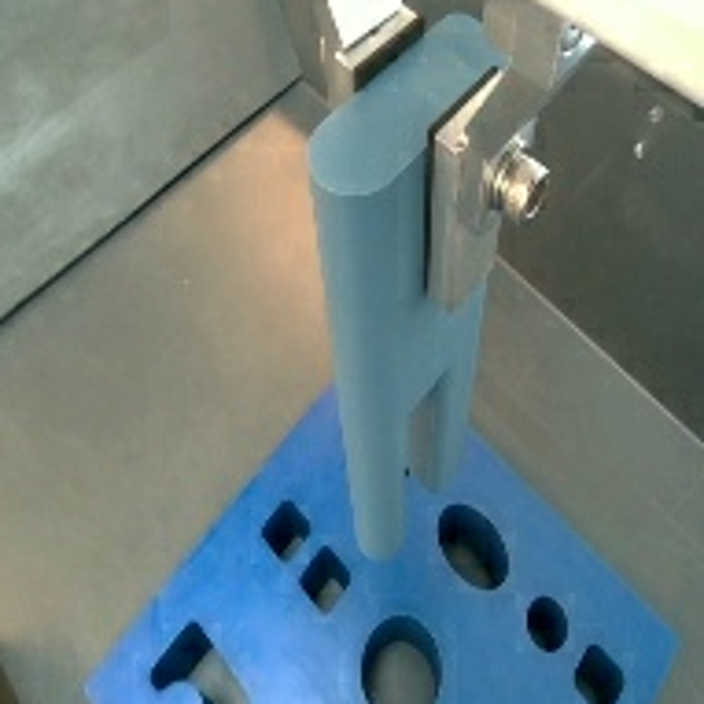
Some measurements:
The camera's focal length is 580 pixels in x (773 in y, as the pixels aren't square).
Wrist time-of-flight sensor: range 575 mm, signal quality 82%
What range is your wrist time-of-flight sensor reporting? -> 575 mm
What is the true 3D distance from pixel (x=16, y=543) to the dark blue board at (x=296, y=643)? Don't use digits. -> twenty-one centimetres
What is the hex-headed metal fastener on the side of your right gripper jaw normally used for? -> Fastening parts together
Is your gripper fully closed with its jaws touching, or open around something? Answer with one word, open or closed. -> Open
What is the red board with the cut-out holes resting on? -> The board with the cut-out holes is blue, not red, and it rests on a flat grey-brown surface.
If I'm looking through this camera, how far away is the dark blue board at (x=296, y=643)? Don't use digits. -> thirty-one centimetres
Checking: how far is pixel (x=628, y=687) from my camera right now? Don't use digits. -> thirty centimetres
